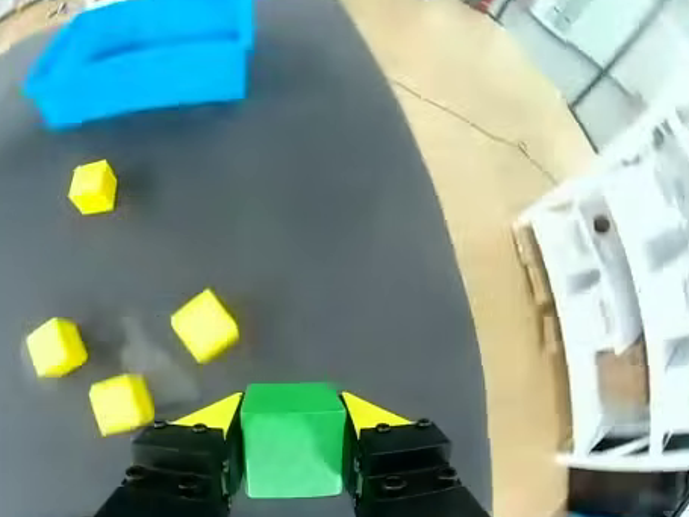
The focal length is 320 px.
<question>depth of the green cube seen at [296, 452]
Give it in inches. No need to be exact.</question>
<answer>3in</answer>
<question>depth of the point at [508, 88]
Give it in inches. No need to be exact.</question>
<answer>69in</answer>
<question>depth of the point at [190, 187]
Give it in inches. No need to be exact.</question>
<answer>9in</answer>
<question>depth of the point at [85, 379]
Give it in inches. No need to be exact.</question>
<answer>6in</answer>
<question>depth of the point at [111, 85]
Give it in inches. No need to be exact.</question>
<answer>8in</answer>
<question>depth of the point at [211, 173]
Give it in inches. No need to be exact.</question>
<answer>9in</answer>
